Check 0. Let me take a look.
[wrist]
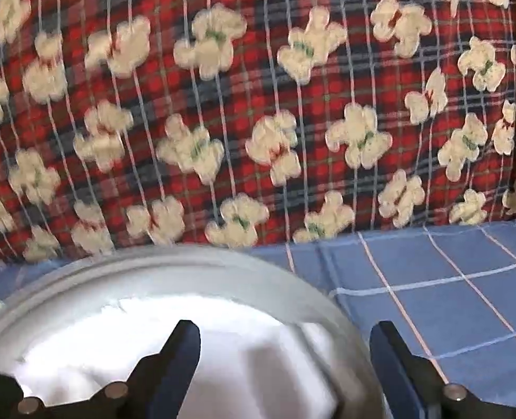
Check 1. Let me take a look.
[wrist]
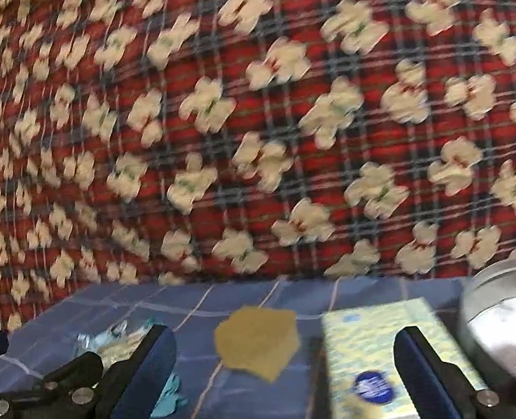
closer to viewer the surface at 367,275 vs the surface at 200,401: The surface at 200,401
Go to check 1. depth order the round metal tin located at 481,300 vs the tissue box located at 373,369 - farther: The round metal tin
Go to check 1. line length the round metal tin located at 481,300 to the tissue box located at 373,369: 0.165m
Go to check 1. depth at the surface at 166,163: 0.437m
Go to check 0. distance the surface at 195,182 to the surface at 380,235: 0.228m
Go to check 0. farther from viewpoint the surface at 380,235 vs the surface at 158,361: The surface at 380,235
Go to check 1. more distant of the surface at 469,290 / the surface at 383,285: The surface at 383,285
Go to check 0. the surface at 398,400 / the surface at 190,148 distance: 0.316m
